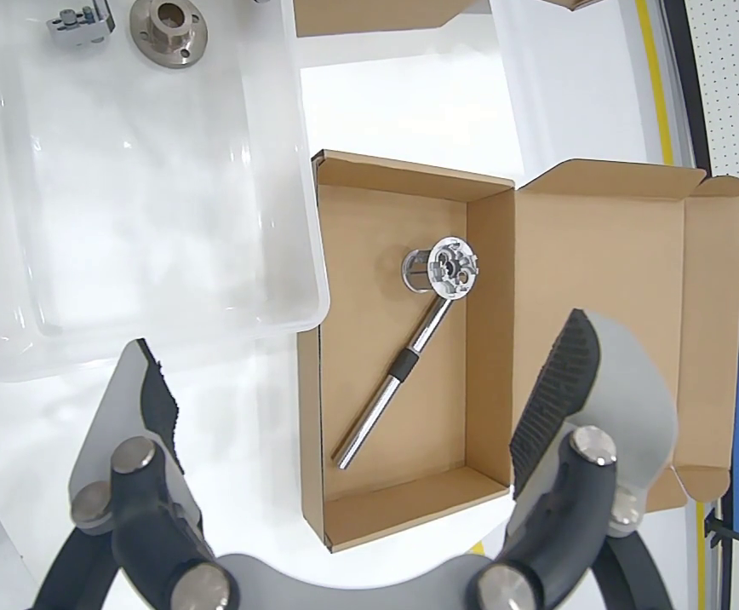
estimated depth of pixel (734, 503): 83.0 inches
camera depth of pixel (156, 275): 12.3 inches
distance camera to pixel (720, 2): 54.7 inches
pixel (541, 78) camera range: 55.4 inches
